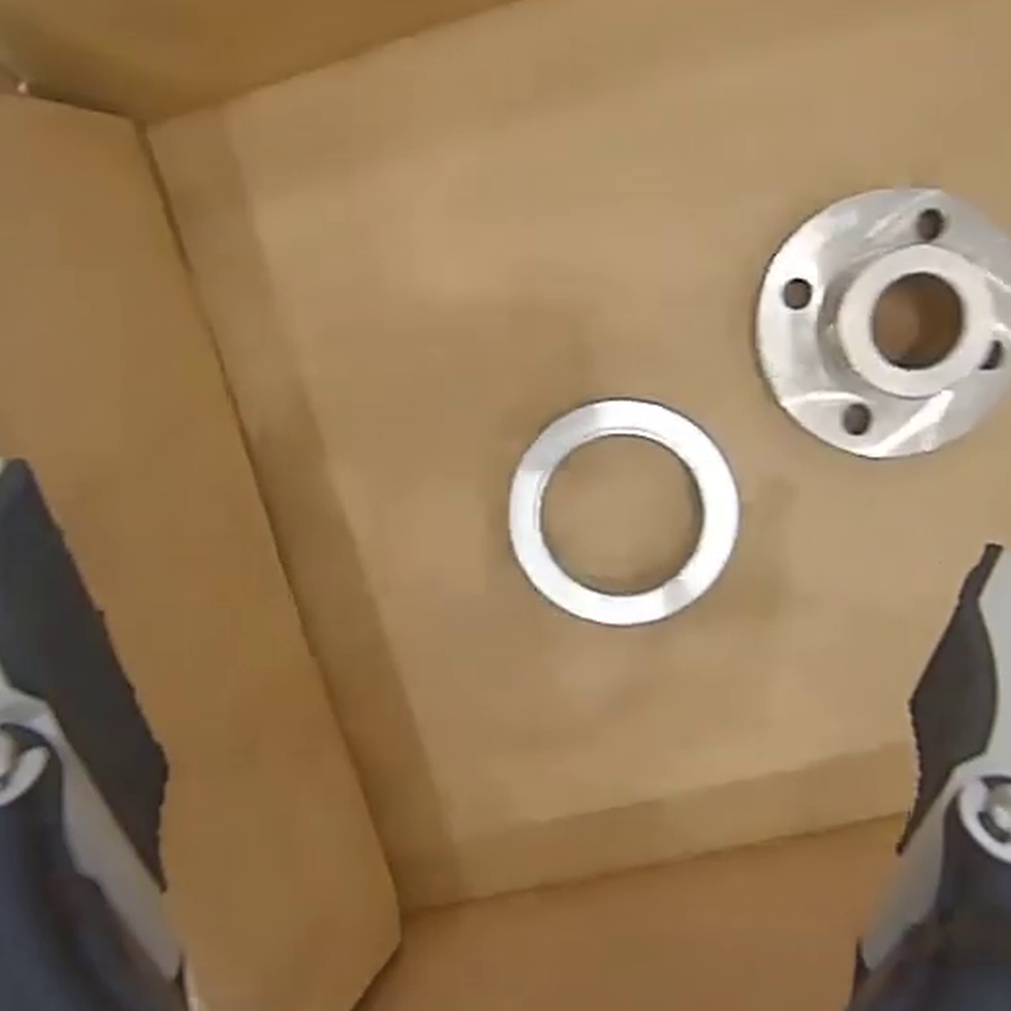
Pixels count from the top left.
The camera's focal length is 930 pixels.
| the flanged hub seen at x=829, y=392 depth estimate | 20 centimetres |
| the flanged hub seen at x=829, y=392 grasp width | 6 centimetres |
